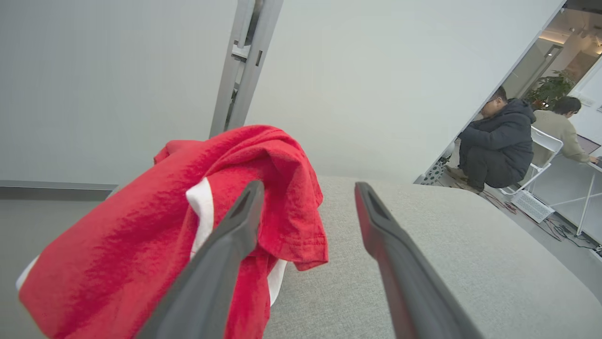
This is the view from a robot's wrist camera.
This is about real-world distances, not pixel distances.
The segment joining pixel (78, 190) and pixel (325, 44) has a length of 30.2 in.
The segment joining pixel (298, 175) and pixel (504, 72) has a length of 46.3 in.
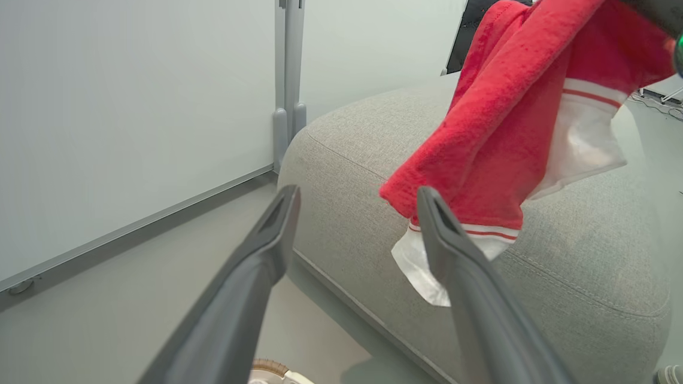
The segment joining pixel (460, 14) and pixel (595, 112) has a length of 52.8 in.
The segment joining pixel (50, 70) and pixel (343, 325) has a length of 24.1 in.
